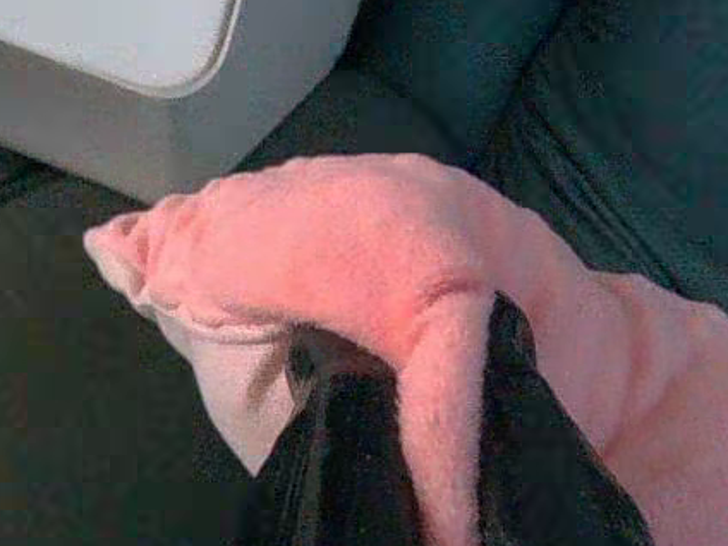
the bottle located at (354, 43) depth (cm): Not in the image
camera range to the fabric located at (435, 445) (cm): 6
